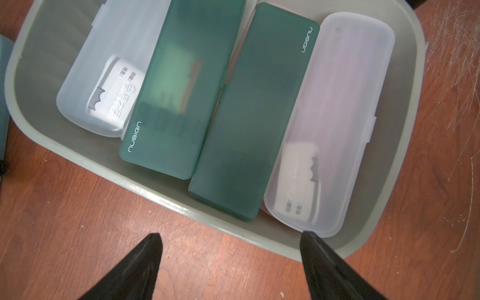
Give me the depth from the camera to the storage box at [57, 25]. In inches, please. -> approx. 6.9 inches
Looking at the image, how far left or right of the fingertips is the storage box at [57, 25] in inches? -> left: 7.3 inches
